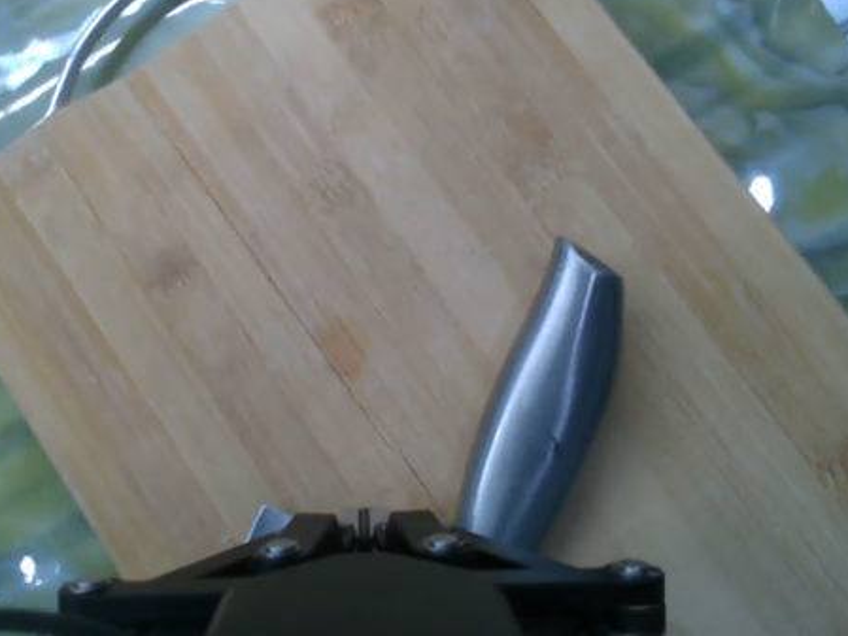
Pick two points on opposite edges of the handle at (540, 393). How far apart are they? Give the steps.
Physical size ≈ 3.1 cm
Opposite edges: (500, 378), (600, 416)
Size in the image = √((600 − 500)² + (416 − 378)²) = 107 px
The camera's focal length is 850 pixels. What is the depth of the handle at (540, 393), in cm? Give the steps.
Depth = focal length × physical size / size in the image = 850 × 3.1 / 107 = 24.6 cm
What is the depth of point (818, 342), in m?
0.26
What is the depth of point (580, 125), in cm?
27.9
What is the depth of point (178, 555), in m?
0.29
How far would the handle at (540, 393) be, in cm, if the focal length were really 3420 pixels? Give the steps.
Depth = focal length × physical size / size in the image = 3420 × 3.1 / 107 = 99.1 cm
